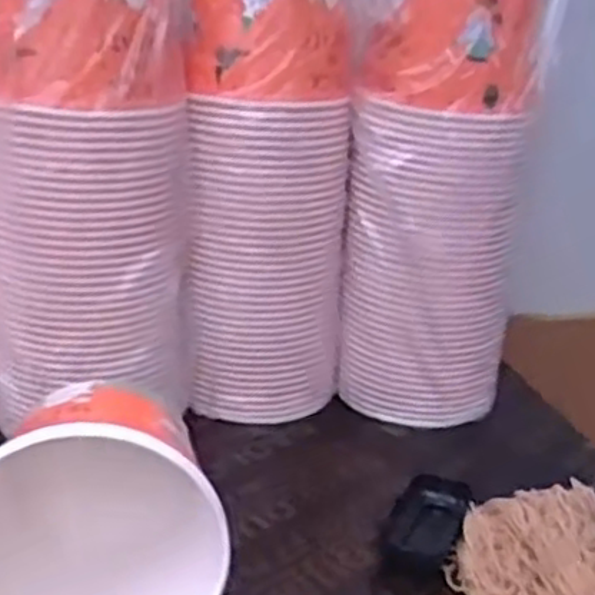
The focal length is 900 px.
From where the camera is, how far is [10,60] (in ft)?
2.163

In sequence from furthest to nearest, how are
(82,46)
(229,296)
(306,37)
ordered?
(229,296) → (306,37) → (82,46)

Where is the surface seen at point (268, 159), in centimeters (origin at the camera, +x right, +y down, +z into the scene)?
(-2.6, -12.0, 79.2)

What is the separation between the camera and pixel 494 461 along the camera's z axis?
0.936m

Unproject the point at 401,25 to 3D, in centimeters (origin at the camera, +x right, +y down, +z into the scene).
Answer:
(8.7, -22.9, 77.1)

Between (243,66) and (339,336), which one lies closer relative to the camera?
(243,66)

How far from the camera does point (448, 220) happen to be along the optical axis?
0.803m

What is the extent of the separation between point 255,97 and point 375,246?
0.561 feet

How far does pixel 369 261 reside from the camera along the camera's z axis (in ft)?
2.743

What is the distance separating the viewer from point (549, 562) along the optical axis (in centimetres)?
59.4

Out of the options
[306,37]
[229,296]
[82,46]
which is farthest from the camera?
[229,296]

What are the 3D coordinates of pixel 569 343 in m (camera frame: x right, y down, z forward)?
(0.447, 0.077, 1.479)

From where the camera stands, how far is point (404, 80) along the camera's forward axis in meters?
0.775

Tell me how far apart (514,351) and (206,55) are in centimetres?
94.9

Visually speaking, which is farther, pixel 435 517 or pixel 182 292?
pixel 182 292

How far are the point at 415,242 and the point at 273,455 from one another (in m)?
0.232

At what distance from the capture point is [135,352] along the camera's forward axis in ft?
2.512

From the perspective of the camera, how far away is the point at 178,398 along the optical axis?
0.813 meters

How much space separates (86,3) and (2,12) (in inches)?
2.49

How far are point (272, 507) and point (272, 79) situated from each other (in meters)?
0.358

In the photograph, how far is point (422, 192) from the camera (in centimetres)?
79.3

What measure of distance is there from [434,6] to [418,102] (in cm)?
7.7

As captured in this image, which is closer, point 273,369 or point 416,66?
point 416,66
